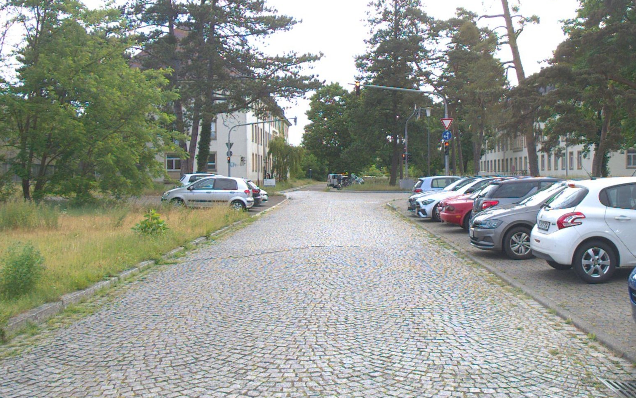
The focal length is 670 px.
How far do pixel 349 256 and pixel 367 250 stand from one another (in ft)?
3.43

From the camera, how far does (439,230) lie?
62.2 feet

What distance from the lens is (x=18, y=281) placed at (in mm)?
8177

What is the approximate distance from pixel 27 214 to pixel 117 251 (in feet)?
23.7

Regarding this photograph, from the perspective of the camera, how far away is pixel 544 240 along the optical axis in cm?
1030

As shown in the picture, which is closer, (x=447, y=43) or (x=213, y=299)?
(x=213, y=299)

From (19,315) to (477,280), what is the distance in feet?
21.0

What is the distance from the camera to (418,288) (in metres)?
9.04

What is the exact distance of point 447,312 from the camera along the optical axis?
7.48m

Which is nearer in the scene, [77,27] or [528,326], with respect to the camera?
[528,326]

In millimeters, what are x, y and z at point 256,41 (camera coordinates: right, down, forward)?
(-4773, -11586, 51612)

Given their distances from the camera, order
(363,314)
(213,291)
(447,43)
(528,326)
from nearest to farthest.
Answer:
1. (528,326)
2. (363,314)
3. (213,291)
4. (447,43)

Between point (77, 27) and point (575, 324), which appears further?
point (77, 27)

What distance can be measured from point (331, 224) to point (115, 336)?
14.3 m

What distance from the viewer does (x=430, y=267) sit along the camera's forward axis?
37.3 ft

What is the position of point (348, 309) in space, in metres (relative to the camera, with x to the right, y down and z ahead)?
(0.35, 1.19, 7.61)

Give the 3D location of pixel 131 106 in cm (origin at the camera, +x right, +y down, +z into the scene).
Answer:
(-691, -327, 2494)

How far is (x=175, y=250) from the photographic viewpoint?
45.9 ft

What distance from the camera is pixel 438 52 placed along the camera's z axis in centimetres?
6740

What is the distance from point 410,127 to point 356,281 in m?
58.6

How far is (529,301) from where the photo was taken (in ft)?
28.2

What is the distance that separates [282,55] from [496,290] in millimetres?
40275

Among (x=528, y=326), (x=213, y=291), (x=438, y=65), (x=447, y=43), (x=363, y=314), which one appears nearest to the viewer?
(x=528, y=326)
